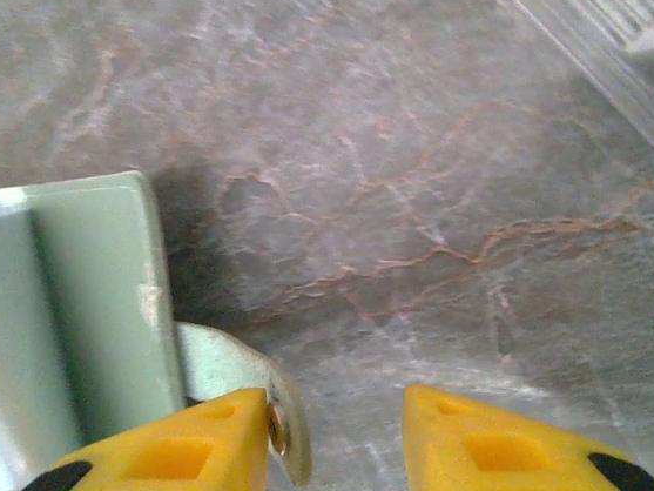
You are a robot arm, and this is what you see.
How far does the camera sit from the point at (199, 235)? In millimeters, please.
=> 142
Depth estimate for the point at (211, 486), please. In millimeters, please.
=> 60
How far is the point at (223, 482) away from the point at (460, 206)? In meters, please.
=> 0.070
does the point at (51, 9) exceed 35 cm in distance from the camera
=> no
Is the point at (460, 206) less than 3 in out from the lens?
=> no
